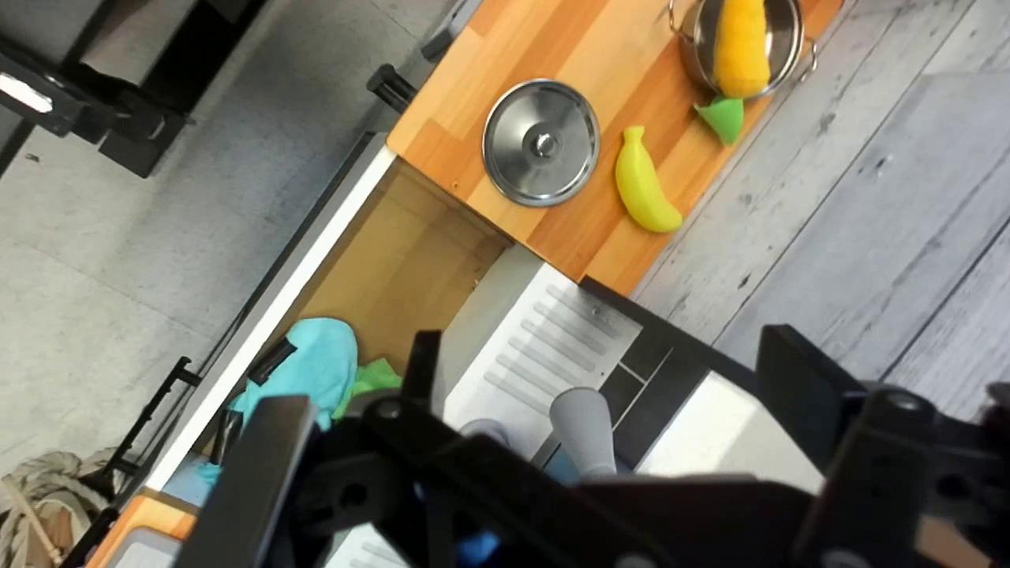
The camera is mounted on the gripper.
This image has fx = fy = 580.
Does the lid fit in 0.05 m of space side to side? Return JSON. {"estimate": false}
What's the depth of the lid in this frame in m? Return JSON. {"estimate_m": 0.428}
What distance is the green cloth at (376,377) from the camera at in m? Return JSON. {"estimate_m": 0.515}
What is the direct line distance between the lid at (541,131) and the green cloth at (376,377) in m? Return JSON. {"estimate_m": 0.257}
